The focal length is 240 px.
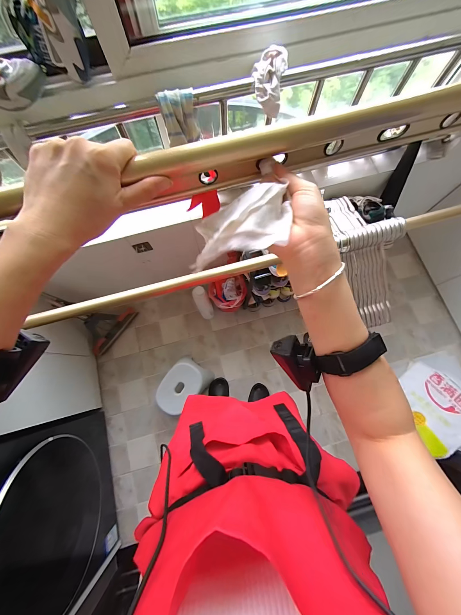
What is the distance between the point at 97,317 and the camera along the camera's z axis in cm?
130.8

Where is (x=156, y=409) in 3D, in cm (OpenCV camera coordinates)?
(-43.1, 59.6, 139.1)

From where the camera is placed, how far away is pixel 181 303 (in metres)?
1.389

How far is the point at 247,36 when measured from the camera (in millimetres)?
587

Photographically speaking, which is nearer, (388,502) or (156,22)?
(388,502)

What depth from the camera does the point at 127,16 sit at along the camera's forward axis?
48.1 cm

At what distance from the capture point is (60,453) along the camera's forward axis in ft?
4.138

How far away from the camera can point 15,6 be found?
16.71 inches

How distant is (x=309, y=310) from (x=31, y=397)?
127.4 centimetres

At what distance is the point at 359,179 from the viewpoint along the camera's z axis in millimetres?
969

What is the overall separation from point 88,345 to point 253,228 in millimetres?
1622

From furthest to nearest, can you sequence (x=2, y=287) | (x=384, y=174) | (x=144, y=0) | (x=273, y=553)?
(x=384, y=174), (x=144, y=0), (x=273, y=553), (x=2, y=287)

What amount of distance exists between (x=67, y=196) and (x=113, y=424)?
150.1 centimetres

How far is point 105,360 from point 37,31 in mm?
1340

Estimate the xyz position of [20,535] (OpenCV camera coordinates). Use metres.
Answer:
(-0.989, 1.072, 1.119)

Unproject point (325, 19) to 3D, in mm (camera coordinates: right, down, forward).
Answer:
(247, -748, 617)

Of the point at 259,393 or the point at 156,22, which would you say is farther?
the point at 259,393

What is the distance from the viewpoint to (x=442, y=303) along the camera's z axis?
1.418m

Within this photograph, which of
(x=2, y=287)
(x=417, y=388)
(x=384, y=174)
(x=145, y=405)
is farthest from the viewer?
(x=145, y=405)

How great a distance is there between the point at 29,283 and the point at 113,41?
60.9 centimetres

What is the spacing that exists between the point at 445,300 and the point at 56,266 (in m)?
1.861

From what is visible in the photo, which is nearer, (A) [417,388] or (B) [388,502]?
(B) [388,502]

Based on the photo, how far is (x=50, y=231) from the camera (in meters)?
0.179
